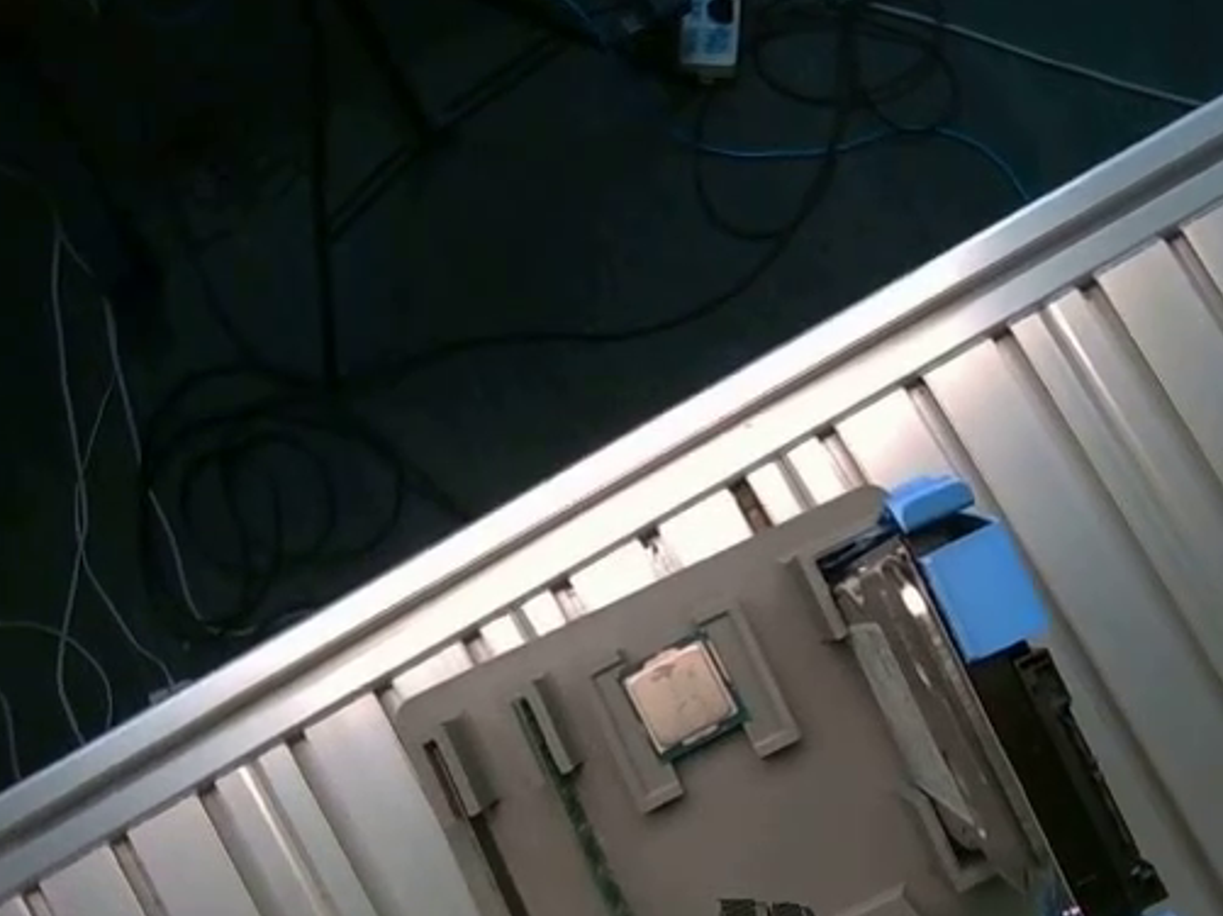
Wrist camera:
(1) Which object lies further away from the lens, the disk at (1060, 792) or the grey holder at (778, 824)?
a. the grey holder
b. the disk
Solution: a. the grey holder
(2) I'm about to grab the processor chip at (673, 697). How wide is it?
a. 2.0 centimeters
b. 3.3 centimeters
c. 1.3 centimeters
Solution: b. 3.3 centimeters
